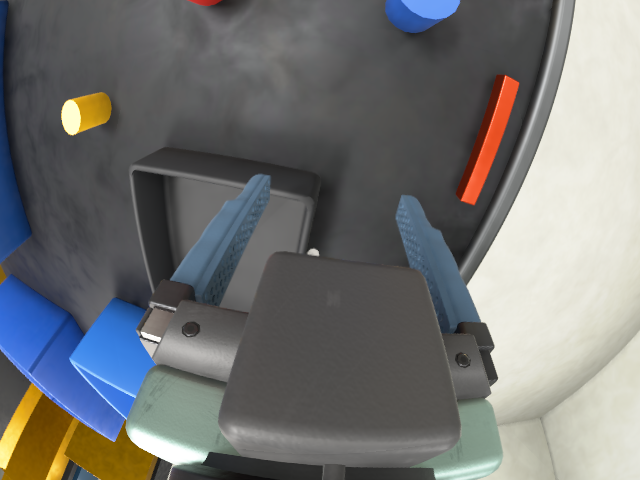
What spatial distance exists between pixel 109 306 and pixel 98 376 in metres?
0.145

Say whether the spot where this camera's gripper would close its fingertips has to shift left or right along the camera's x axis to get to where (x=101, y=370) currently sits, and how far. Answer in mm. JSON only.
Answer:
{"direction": "left", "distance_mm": 344}

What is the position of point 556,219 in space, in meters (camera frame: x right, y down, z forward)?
(1.294, -0.112, 1.095)

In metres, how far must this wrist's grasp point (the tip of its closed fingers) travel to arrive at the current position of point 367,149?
0.098

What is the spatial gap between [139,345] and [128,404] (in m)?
0.290

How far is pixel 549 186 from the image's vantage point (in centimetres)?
101.0

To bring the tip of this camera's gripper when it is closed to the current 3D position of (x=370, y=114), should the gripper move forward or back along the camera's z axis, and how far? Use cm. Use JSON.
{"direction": "forward", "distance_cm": 5.4}

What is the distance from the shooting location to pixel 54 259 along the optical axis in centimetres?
39.0

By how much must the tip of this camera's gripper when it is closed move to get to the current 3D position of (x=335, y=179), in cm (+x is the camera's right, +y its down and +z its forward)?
(0.6, -3.1, 9.2)

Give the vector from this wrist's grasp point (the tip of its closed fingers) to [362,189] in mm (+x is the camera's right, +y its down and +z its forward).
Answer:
(32, -22, 95)

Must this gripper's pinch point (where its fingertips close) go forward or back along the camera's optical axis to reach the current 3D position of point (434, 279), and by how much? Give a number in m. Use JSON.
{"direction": "back", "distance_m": 0.066}

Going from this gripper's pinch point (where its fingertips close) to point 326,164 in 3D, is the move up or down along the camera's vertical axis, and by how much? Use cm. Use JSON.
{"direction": "up", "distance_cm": 4.4}

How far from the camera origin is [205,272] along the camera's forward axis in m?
0.088

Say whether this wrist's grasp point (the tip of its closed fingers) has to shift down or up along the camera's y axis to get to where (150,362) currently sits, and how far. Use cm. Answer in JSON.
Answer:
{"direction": "down", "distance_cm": 21.5}

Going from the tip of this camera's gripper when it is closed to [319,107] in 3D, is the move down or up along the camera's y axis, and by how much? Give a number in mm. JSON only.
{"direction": "up", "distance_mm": 90}

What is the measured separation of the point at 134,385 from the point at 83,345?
0.415ft

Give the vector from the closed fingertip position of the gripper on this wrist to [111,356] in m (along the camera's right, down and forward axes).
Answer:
(-0.338, 0.211, 0.148)

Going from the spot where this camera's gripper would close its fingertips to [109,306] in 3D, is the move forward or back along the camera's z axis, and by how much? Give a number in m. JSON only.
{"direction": "forward", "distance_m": 0.219}

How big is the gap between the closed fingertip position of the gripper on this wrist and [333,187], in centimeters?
9.9

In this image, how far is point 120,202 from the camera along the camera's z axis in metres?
0.295
